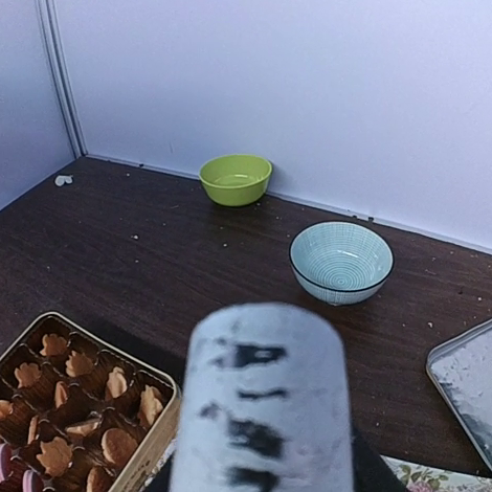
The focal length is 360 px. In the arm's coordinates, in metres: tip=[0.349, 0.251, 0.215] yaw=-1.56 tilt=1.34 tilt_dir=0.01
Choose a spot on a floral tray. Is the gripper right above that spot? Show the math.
Floral tray: at (421, 478)
Going straight down, the gripper lands at: (274, 428)
Error right in the image ≈ 0.114 m
Error up in the image ≈ 0.020 m, after correcting for the viewing angle (in raw pixels, the point is below the landing spot)
Image right, in the arm's axes = (cos(yaw), sin(yaw)) = (cos(-1.56), sin(-1.56)) = (0.011, -1.000)
Image up, in the arm's axes = (-sin(yaw), cos(yaw)) = (1.000, 0.011)
Move = error right · image right + error up · image up = 0.114 · (0.011, -1.000) + 0.020 · (1.000, 0.011) = (0.021, -0.114) m
New position = tip + move = (0.349, 0.251) + (0.021, -0.114) = (0.370, 0.137) m
Length of the move = √(0.021² + (-0.114)²) = 0.116 m
Lined up (within 0.02 m)? 0.116 ≥ 0.02, so no
